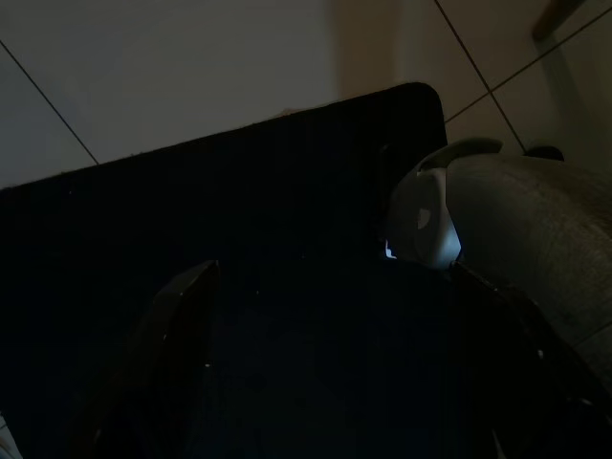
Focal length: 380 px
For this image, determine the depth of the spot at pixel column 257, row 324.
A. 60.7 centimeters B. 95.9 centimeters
A
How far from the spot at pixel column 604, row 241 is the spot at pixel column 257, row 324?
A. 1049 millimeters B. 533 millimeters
B
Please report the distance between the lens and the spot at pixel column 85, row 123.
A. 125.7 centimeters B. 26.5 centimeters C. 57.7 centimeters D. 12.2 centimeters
C
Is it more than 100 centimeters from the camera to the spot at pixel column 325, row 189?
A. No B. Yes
A
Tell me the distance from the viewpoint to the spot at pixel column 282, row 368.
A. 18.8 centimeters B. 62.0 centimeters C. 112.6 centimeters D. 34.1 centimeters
B
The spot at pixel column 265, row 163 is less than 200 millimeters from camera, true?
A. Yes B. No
B
